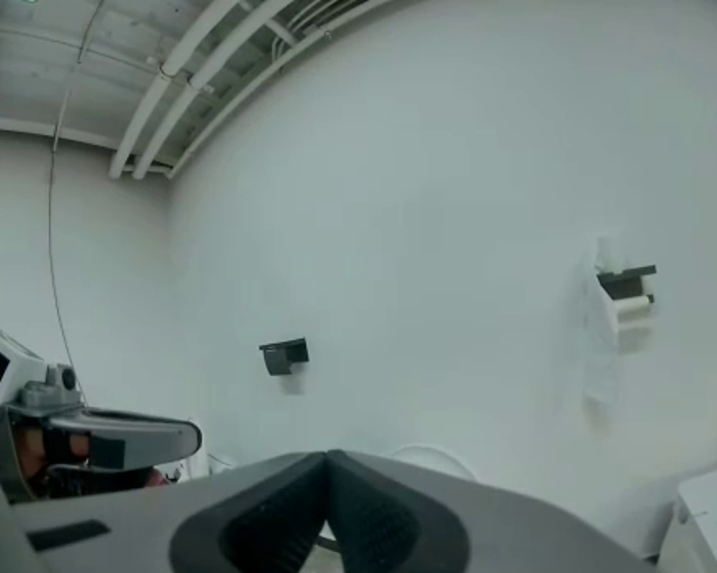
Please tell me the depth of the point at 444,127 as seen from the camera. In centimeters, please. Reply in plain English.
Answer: Measured from the camera, the point at 444,127 is 78.0 centimeters away.
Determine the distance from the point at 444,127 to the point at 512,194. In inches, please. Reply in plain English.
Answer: The point at 444,127 and the point at 512,194 sit about 12.6 inches from each other.
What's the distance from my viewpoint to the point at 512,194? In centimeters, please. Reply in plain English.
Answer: The camera sees the point at 512,194 at a depth of 68.1 centimeters.
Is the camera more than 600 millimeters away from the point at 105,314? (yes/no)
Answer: yes
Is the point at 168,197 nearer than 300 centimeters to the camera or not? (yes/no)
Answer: yes
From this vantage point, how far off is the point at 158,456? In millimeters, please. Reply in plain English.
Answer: Looking through the camera, the point at 158,456 is about 105 millimeters away.
